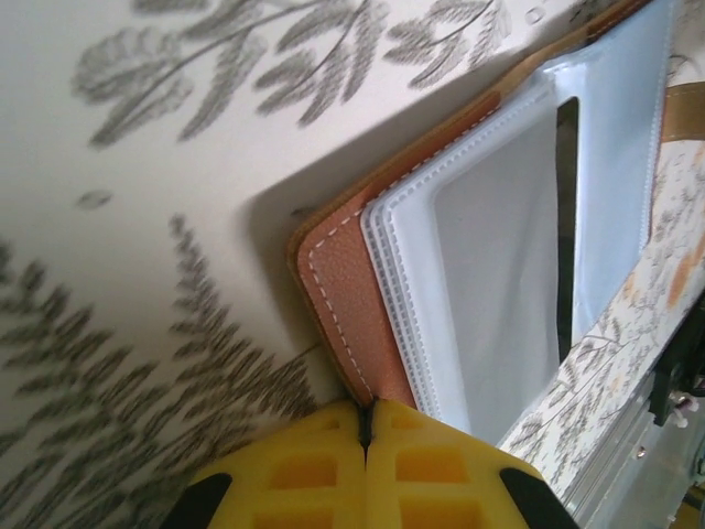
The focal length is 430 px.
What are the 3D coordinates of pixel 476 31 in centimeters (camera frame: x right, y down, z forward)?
(2.5, -4.9, 8.8)

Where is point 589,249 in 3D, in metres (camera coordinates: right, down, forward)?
(0.074, -0.005, 0.135)

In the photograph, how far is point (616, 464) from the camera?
29.8 cm

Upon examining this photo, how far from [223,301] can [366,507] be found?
0.04m

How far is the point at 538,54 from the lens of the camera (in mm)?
102

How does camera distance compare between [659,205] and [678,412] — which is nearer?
[659,205]

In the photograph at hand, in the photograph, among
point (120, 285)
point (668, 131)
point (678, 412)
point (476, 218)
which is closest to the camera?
point (120, 285)

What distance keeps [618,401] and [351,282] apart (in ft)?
0.84

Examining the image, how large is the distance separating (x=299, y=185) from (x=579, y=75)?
7.8 centimetres

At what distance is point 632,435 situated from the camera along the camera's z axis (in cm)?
30.9

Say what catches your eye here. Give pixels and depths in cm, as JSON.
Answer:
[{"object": "card holder", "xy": [350, 295], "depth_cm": 7.5}]

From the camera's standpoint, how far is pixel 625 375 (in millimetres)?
251

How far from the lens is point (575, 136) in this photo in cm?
10.9

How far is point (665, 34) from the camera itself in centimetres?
13.4

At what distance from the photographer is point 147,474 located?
0.07 metres

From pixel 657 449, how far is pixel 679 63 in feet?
1.21

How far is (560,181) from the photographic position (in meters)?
0.11

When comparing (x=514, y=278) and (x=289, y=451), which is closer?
(x=289, y=451)
